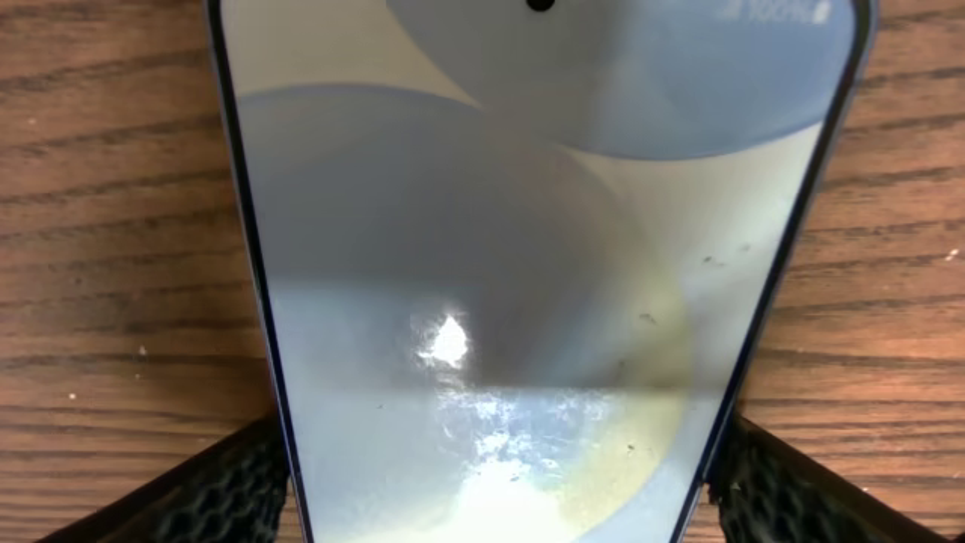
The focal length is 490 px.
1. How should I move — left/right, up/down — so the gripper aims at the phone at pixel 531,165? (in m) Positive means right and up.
(0.007, 0.056)
